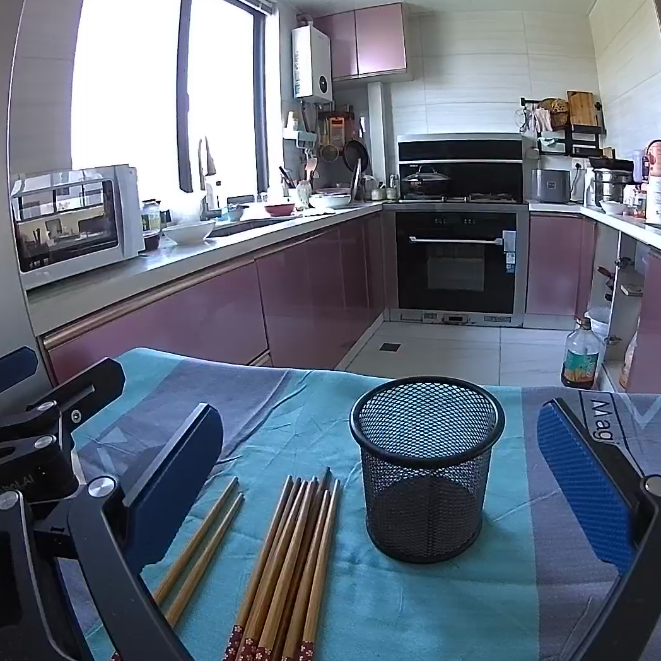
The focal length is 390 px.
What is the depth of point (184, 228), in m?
1.105
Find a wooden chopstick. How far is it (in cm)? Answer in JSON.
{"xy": [289, 484], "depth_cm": 28.0}
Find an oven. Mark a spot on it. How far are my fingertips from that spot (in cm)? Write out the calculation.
Where the fingertips would meet: at (381, 405), depth ≈ 12.9 cm
Oven: at (461, 257), depth ≈ 236.7 cm
Ahead = object depth − fingertip depth = 236.7 − 12.9 = 223.8 cm
Right of the fingertips ≈ 51.9 cm
Down from the fingertips ≈ -29.9 cm
Straight-line distance = √(ahead² + right² + down²) = √(223.8² + 51.9² + (-29.9)²) = 231.7 cm
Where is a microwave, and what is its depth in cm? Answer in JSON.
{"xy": [76, 219], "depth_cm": 68.5}
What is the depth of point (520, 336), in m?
2.266
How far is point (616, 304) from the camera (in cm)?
152.0
